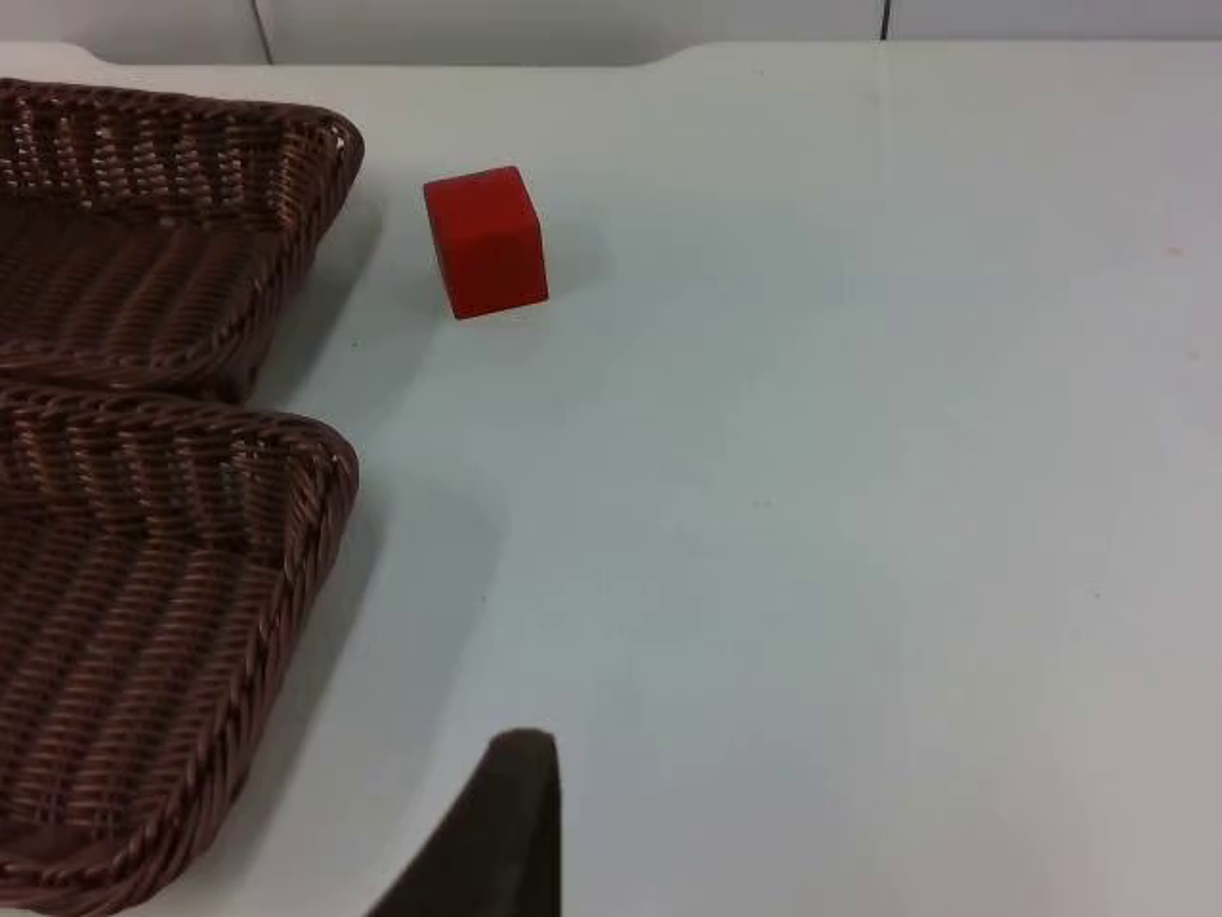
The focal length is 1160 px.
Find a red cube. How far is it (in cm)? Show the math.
Position in the image: (482, 214)
Edges: (474, 174), (503, 311)
Apparent span = √((503 − 474)² + (311 − 174)²) = 140 px
True span ≈ 6.7 cm
Depth = focal length × true span ÷ apparent span = 1160 × 6.7 ÷ 140 = 55.5 cm
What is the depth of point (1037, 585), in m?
0.460
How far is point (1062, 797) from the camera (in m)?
0.404
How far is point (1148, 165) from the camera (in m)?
0.631
